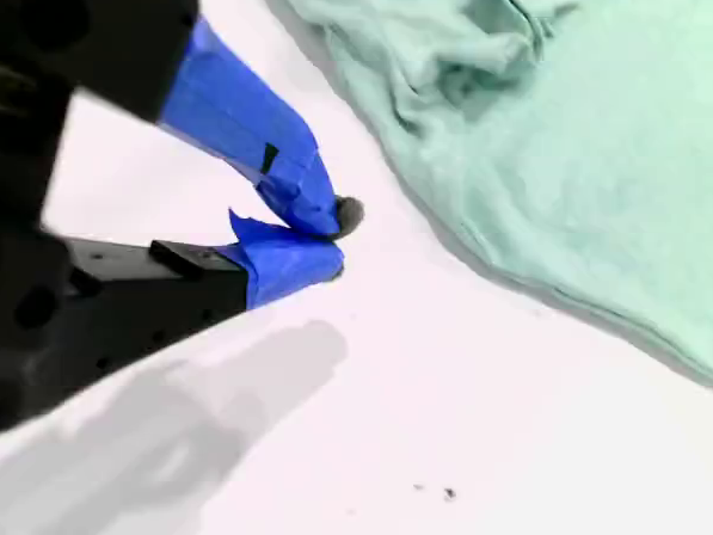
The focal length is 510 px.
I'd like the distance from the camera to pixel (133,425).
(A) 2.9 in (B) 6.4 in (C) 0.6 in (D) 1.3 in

(B)

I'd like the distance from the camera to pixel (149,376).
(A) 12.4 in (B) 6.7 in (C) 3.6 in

(B)

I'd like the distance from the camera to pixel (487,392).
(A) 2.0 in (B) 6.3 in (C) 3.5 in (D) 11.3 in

(B)

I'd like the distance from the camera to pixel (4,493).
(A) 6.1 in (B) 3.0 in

(A)

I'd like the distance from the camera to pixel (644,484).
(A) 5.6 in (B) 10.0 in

(A)

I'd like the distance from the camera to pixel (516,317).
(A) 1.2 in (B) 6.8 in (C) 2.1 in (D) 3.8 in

(B)

